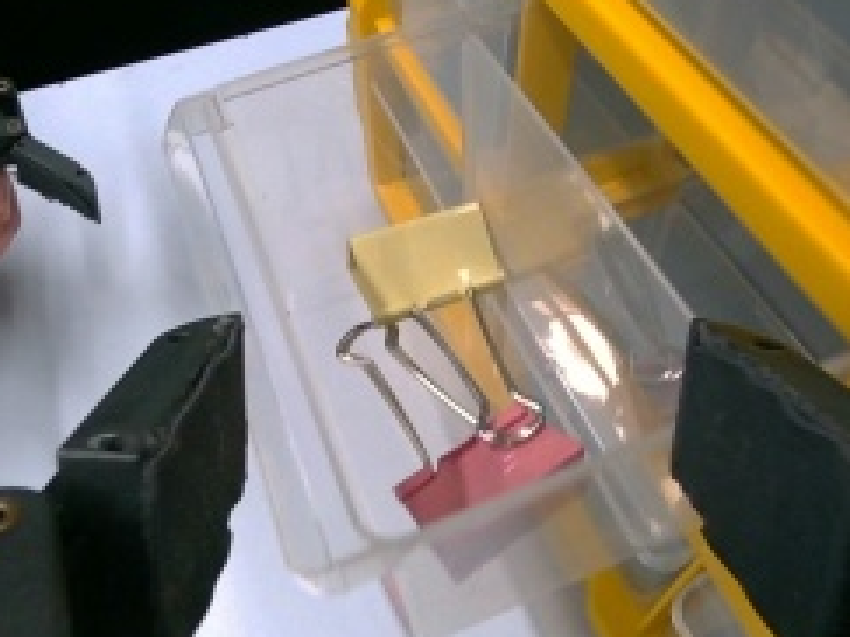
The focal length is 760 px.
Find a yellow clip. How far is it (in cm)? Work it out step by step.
Position in the image: (428, 260)
Opposite edges: (358, 283), (491, 242)
Size in pixels = sqrt((491 - 358)^2 + (283 - 242)^2) = 139 px
Physical size ≈ 4.2 cm
Depth = focal length * physical size / size in pixels = 760 * 4.2 / 139 = 23.0 cm
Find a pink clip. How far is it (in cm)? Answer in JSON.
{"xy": [487, 470], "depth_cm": 18.9}
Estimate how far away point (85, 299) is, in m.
0.399
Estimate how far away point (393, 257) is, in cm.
22.2
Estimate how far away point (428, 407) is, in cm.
34.6
